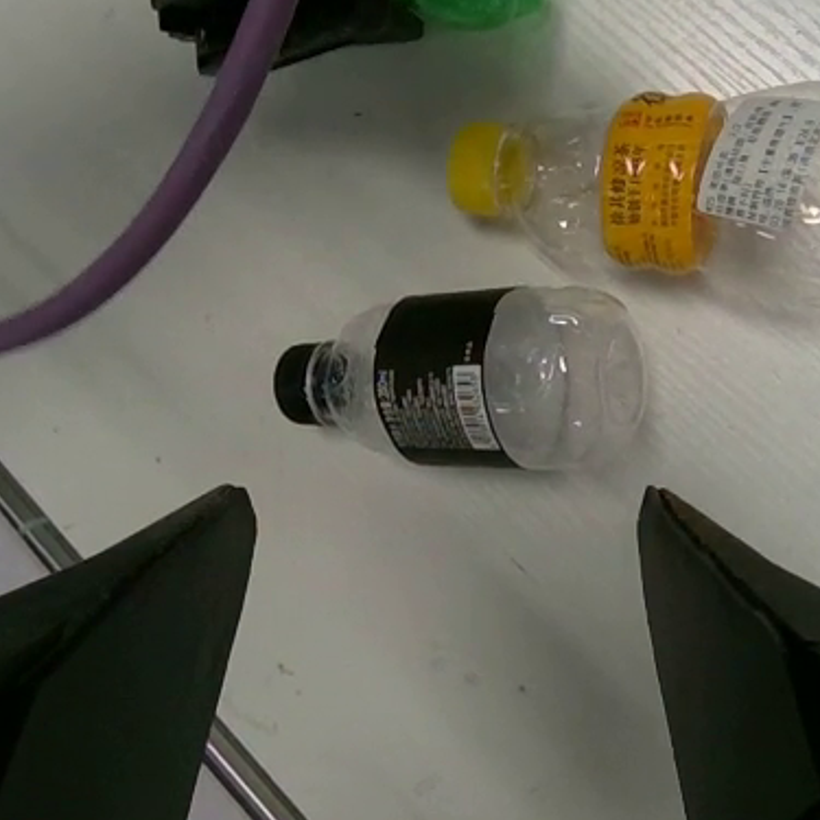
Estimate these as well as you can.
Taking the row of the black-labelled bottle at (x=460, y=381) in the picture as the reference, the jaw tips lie below it.
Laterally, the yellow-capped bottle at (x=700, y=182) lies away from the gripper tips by 7cm to the right.
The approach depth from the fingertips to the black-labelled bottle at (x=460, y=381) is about 9cm.
